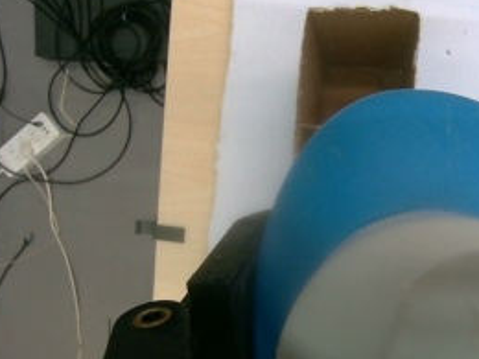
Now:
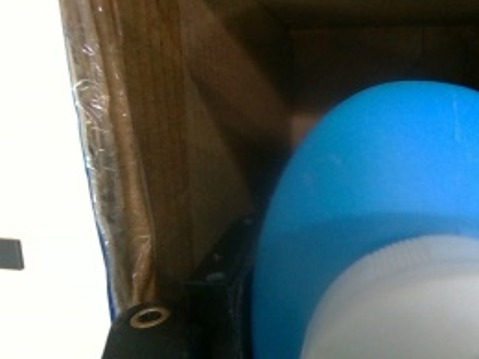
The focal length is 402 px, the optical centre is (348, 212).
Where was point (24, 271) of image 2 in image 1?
[184, 243]
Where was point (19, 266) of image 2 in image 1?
[182, 240]
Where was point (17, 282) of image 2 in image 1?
[180, 249]
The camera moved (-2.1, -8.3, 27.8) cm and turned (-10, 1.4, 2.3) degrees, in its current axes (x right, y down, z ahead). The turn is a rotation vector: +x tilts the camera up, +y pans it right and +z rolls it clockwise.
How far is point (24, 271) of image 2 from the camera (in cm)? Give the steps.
Match in image 1: (184, 243)
Lens distortion: small
With the camera's turn undone = (184, 243) rotated by (10, -1.4, -2.3) degrees = (172, 179)
Shift in x = 172 − 24 = 148 px
Pixels from centre = 172 − 348 = -176 px
Depth = (focal length × move right − pixels from centre × move ahead) ÷ shift = (402 × (-2.1) − (-176) × 27.8) ÷ 148 = (-844.2 − (-4892.8)) ÷ 148 = 4048.6 ÷ 148 = 27.4 cm
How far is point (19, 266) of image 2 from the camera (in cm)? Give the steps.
Match in image 1: (182, 240)
Lens distortion: small
With the camera's turn undone = (182, 240) rotated by (10, -1.4, -2.3) degrees = (170, 177)
Shift in x = 170 − 19 = 151 px
Pixels from centre = 170 − 348 = -178 px
Depth = (focal length × move right − pixels from centre × move ahead) ÷ shift = (402 × (-2.1) − (-178) × 27.8) ÷ 151 = (-844.2 − (-4948.4)) ÷ 151 = 4104.2 ÷ 151 = 27.2 cm
